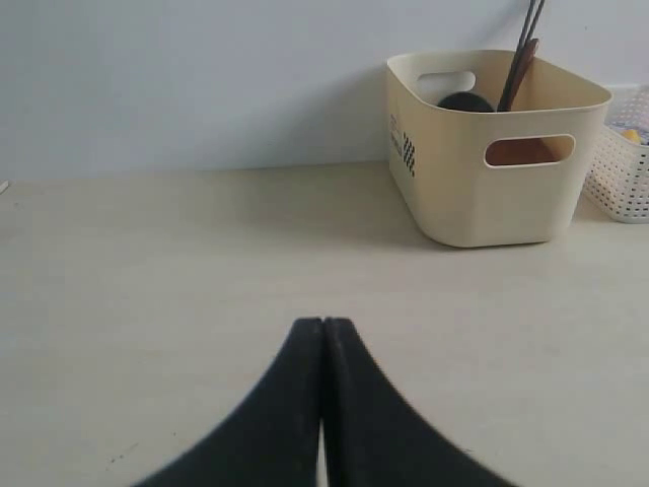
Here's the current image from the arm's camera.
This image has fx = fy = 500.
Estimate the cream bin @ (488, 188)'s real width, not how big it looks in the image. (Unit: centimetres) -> Roughly 23.4 cm.
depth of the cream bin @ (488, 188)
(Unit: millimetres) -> Depth: 455 mm.
